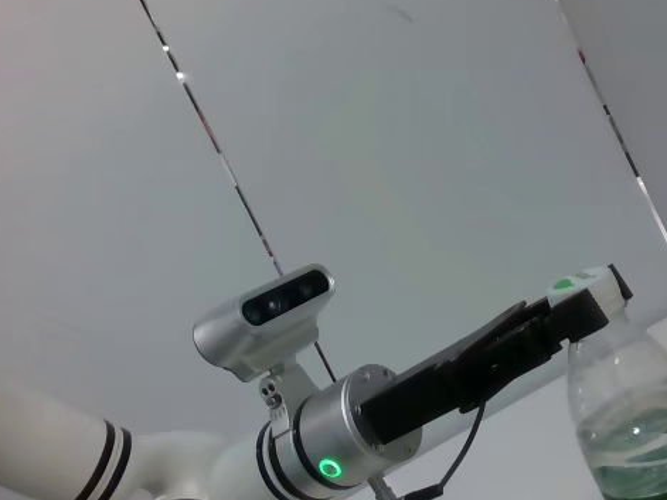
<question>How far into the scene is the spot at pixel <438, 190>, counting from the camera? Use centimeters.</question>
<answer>92.5 cm</answer>
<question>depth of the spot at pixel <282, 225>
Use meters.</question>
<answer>0.892 m</answer>
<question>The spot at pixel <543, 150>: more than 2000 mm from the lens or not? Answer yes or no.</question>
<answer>no</answer>
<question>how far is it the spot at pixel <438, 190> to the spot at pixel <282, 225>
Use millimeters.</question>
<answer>174 mm</answer>
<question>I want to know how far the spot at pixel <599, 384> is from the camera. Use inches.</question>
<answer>15.6 in</answer>
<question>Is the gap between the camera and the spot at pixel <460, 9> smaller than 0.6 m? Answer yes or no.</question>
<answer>no</answer>
